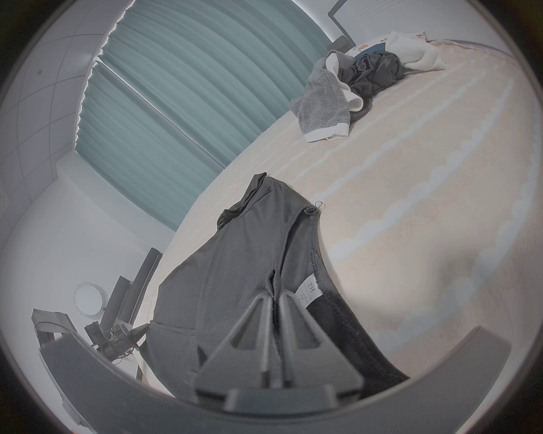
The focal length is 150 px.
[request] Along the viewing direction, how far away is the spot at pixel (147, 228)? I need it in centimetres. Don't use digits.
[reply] One hundred ninety-nine centimetres.
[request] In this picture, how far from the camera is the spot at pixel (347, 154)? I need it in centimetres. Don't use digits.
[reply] Nineteen centimetres.
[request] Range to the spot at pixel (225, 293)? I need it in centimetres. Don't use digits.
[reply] Eighteen centimetres.
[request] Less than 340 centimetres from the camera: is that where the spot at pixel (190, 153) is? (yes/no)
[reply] Yes.
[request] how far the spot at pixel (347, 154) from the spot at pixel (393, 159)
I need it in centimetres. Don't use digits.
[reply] Seven centimetres.
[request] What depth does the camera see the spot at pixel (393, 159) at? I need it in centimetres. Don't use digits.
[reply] Thirteen centimetres.
